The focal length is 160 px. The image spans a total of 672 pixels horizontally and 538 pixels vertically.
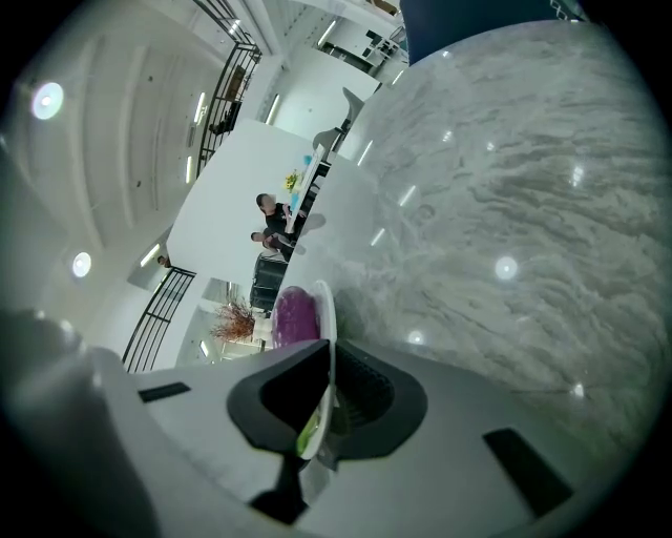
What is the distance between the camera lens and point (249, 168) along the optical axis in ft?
8.217

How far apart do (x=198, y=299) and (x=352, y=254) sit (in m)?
5.086

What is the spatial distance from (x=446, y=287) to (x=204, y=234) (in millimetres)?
4585

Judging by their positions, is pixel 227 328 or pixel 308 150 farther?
pixel 308 150

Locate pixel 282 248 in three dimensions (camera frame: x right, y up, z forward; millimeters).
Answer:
(-1021, 354, 3078)

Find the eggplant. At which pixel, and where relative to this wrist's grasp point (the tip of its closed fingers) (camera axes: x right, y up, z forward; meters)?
(294, 313), offset (-0.034, 0.004, 0.051)

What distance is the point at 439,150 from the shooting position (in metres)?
0.094

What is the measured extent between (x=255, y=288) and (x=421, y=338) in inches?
162.72

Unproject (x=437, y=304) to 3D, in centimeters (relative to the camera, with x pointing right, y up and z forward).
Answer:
(5.6, -2.1, 7.7)

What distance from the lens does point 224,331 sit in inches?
22.80

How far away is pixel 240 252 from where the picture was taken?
3.684m

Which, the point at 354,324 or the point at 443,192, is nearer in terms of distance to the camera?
the point at 443,192

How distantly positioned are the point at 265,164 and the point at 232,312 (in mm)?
2950

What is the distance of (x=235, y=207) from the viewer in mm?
2941

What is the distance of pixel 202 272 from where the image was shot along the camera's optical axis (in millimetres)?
3966

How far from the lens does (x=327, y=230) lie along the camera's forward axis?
303 millimetres

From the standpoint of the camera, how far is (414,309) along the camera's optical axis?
0.089m
